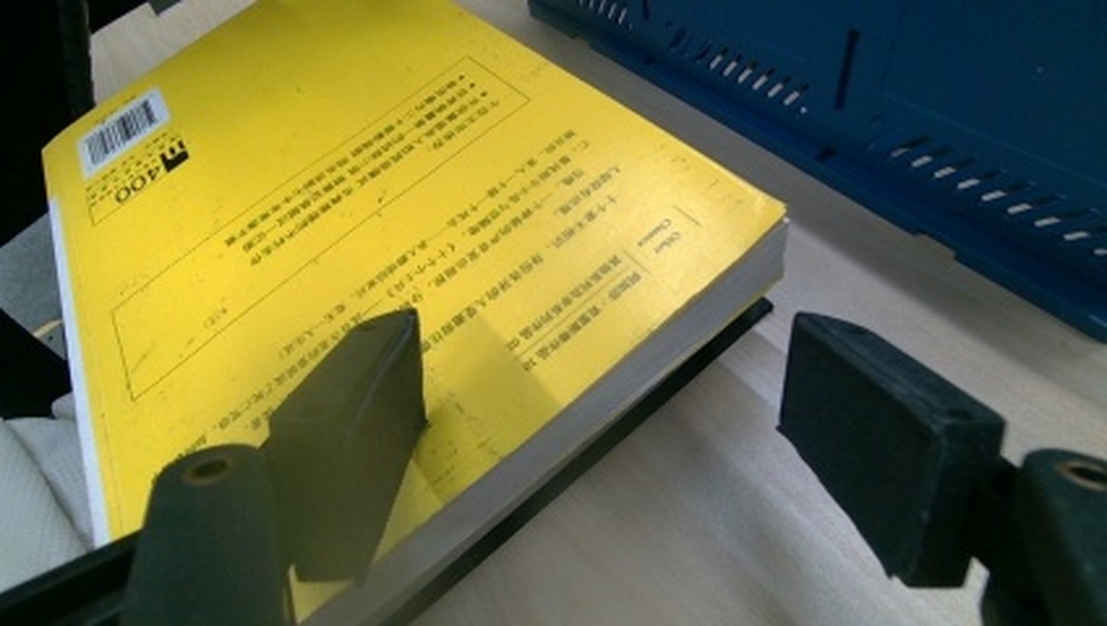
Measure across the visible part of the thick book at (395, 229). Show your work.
True size ~ 14.1 cm
Edges: (89, 487), (576, 78)
Size in pixels = sqrt((576 - 89)**2 + (487 - 78)**2) = 636 px
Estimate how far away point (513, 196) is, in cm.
13.3
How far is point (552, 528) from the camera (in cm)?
14.3
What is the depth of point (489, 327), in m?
0.117
